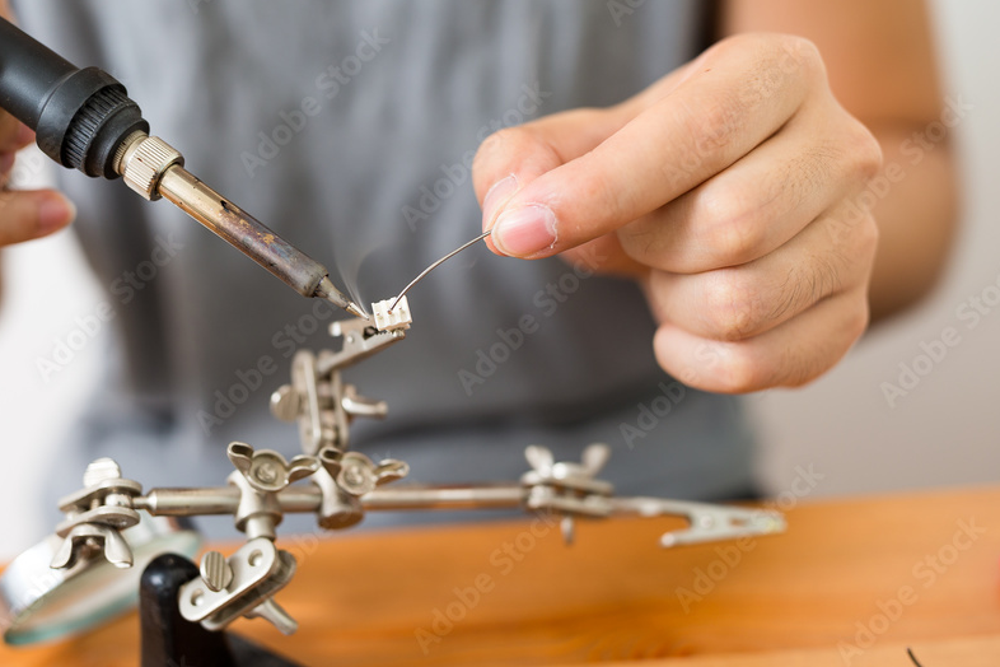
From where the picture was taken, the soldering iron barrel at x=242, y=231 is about 25.2 centimeters away.
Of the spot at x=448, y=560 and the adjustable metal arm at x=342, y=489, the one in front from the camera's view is the adjustable metal arm at x=342, y=489.
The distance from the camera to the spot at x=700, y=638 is 32.2 centimeters.
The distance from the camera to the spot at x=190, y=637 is 28.6 centimeters.
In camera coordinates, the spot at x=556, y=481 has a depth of 31.8 centimeters.
